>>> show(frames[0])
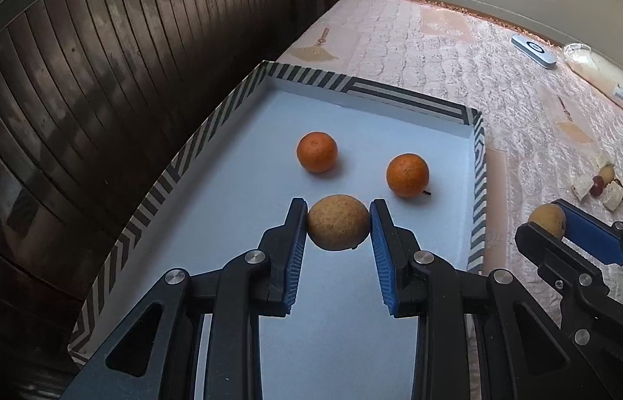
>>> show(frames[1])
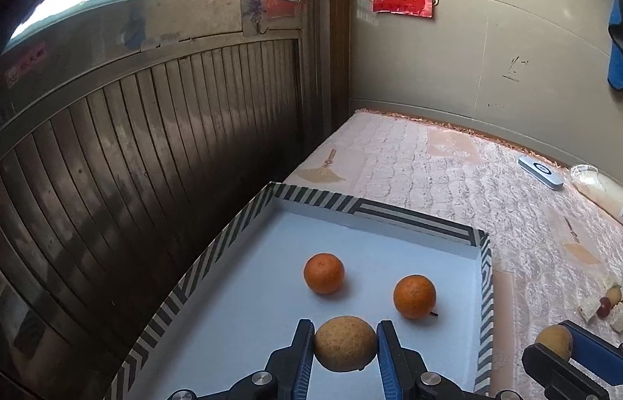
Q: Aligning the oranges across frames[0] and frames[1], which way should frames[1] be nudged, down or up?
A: Up
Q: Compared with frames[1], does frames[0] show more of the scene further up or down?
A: Down
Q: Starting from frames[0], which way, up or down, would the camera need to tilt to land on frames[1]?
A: Up
